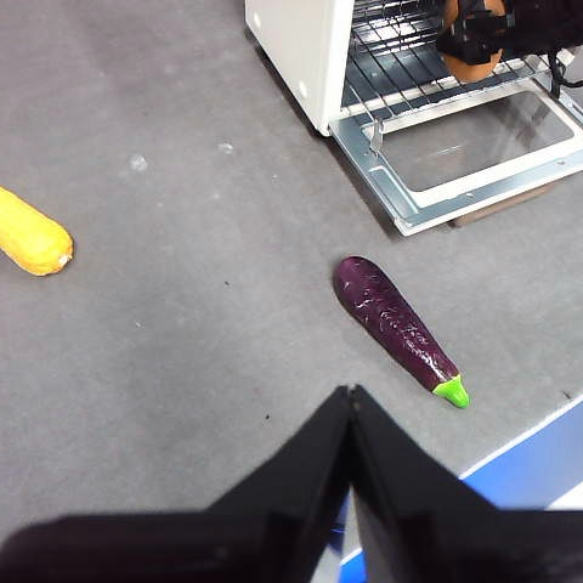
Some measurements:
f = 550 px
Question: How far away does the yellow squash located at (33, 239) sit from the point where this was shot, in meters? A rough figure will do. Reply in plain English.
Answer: The camera is separated from the yellow squash located at (33, 239) by 0.47 m.

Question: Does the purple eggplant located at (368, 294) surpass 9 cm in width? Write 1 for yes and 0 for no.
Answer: 0

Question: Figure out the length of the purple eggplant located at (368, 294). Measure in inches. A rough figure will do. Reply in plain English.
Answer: Measured along its longest side, the purple eggplant located at (368, 294) is about 7 in.

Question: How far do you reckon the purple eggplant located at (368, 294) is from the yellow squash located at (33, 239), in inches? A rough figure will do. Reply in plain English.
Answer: The Euclidean distance from the purple eggplant located at (368, 294) to the yellow squash located at (33, 239) measures 11 in.

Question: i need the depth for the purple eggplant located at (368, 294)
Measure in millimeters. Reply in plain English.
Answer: The purple eggplant located at (368, 294) sits 486 mm from the camera.

